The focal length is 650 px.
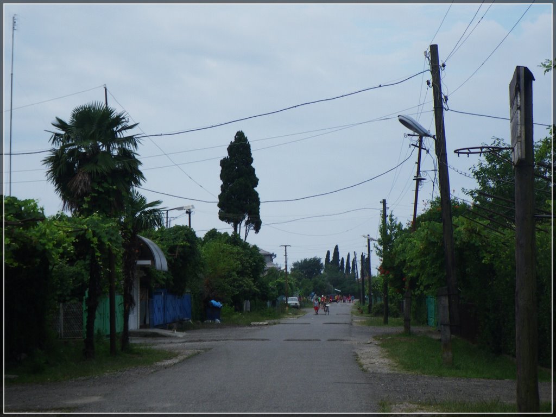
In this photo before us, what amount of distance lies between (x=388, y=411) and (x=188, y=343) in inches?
684

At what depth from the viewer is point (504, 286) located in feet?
56.8

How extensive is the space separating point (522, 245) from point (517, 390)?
79.0 inches

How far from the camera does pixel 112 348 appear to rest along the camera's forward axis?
1969cm

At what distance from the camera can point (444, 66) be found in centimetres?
1820

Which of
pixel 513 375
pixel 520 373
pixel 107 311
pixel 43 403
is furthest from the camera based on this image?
pixel 107 311

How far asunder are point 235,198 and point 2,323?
44882mm

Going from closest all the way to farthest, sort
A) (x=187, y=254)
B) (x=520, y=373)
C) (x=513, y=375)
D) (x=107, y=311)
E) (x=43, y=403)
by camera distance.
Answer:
1. (x=520, y=373)
2. (x=43, y=403)
3. (x=513, y=375)
4. (x=107, y=311)
5. (x=187, y=254)

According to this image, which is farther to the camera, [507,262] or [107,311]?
[107,311]

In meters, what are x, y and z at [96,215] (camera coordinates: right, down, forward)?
(-4.62, 0.17, 16.62)

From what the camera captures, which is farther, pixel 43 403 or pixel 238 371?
pixel 238 371

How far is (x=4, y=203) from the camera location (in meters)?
13.3

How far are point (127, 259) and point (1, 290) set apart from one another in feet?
21.9

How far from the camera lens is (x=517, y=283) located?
9.09 metres

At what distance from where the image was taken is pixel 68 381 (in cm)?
1442

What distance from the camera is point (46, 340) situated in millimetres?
16969

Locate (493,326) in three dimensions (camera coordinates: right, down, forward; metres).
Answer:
(6.23, 3.40, 18.88)

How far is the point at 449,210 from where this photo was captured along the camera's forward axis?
57.5 ft

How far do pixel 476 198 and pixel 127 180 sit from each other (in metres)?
23.5

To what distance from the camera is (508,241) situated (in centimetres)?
1784

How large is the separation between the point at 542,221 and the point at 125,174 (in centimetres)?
1143

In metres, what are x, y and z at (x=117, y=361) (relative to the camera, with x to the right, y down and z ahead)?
(-4.55, 4.35, 18.55)

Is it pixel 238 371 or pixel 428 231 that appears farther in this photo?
pixel 428 231
